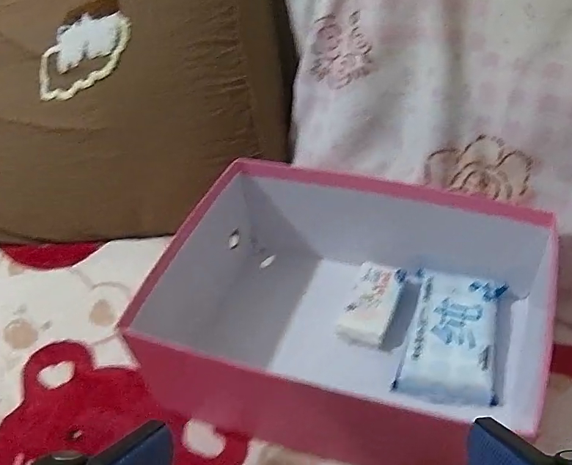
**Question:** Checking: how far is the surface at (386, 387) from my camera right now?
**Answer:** 41.5 centimetres

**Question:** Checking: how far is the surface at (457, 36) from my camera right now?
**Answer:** 41.3 centimetres

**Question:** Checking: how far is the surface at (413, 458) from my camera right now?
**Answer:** 32.5 centimetres

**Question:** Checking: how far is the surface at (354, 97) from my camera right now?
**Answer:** 47.1 centimetres

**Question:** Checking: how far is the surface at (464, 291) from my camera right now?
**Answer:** 44.6 centimetres

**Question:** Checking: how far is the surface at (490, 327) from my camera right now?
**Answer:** 41.9 centimetres

